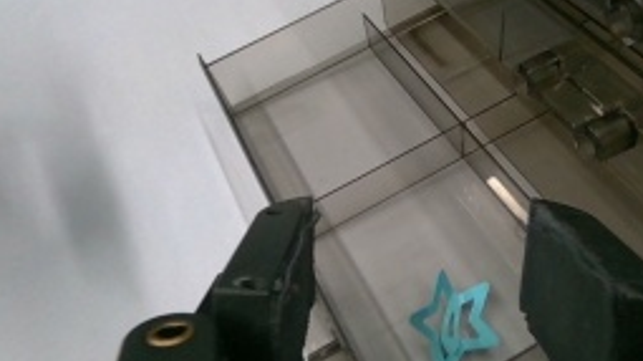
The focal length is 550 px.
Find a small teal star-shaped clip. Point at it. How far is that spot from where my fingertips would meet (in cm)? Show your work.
Where the fingertips would meet: at (408, 231), depth ≈ 11.2 cm
Small teal star-shaped clip: at (450, 344), depth ≈ 15.8 cm
Ahead = object depth - fingertip depth = 15.8 - 11.2 = 4.6 cm
Right of the fingertips ≈ 1.6 cm
Down from the fingertips ≈ 3.5 cm
Total distance = sqrt(ahead^2 + right^2 + down^2) = sqrt(4.6^2 + 1.6^2 + 3.5^2) = 6.0 cm
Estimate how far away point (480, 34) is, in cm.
17.2
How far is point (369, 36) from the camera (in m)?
0.230
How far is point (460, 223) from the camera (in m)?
0.181
